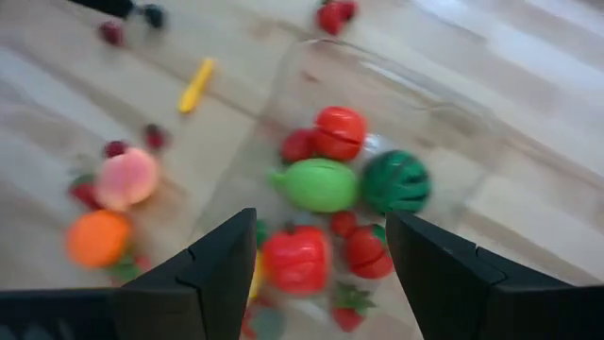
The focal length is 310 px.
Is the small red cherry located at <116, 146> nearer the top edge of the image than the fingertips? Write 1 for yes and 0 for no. 1
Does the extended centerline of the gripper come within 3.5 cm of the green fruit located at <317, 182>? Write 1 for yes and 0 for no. 0
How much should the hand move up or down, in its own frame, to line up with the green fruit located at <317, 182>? 4.9 cm down
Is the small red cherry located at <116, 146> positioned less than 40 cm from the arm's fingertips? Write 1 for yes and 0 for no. 1
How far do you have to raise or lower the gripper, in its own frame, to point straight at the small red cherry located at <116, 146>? 2.9 cm down
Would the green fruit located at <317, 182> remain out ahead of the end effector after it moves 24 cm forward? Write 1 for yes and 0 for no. 0
